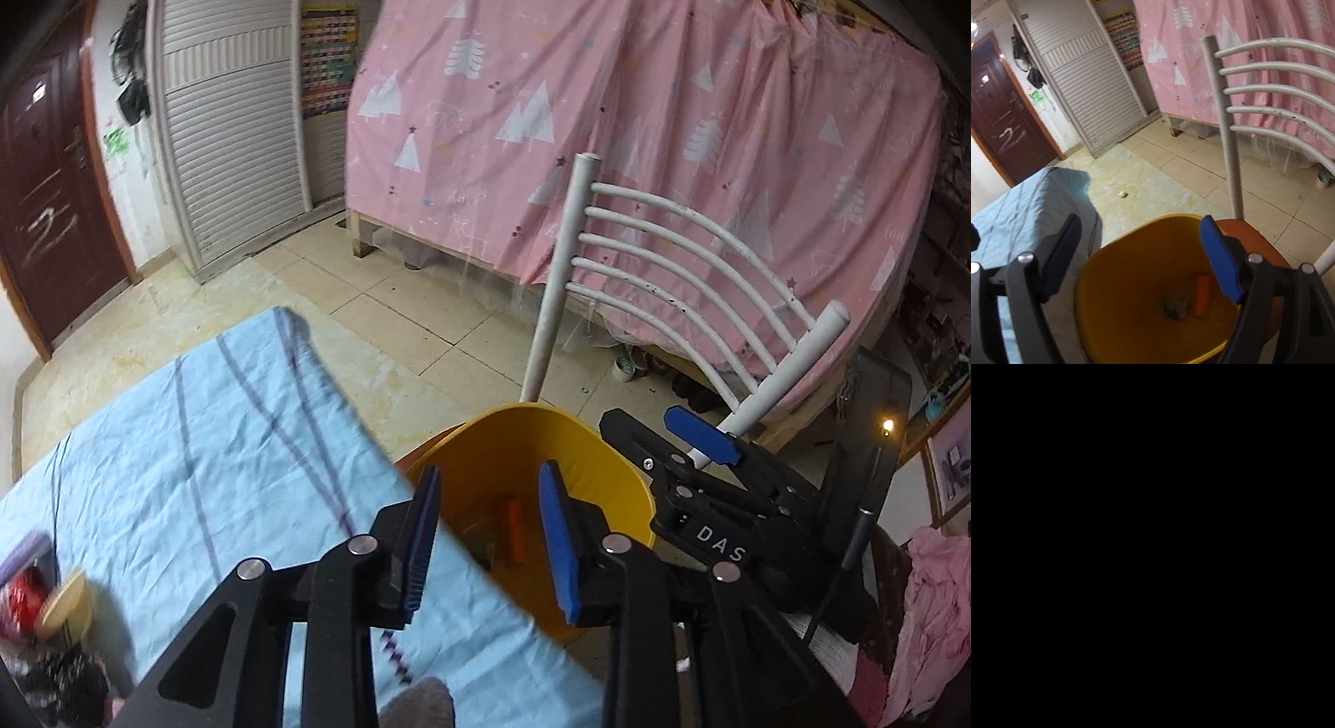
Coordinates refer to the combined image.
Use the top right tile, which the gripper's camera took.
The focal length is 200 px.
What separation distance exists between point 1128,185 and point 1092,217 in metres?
1.112

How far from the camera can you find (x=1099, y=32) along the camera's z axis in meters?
1.522

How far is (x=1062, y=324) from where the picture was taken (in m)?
0.158

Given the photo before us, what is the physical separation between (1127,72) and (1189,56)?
0.999m

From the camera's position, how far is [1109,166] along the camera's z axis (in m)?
1.845

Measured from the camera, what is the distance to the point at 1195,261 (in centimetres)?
34.4

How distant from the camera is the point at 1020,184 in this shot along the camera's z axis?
0.321m

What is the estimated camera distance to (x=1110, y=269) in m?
0.297

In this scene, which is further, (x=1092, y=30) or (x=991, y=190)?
(x=991, y=190)

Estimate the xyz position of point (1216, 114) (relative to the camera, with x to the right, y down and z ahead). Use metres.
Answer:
(0.399, -0.415, 1.148)

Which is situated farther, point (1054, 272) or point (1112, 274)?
point (1112, 274)

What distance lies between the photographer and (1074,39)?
143.8 cm

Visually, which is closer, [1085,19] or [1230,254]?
[1230,254]

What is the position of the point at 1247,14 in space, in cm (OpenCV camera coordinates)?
(46.2, -75.8, 60.0)

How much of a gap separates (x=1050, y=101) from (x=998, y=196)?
58.23 inches

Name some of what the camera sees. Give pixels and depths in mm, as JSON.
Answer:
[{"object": "white chair", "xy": [1234, 146], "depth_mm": 380}, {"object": "yellow bin", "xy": [1137, 331], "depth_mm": 296}, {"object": "crumpled dark-green wad", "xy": [1177, 306], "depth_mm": 357}]

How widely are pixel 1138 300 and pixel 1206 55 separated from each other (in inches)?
18.63

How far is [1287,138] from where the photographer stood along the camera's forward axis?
0.251 m
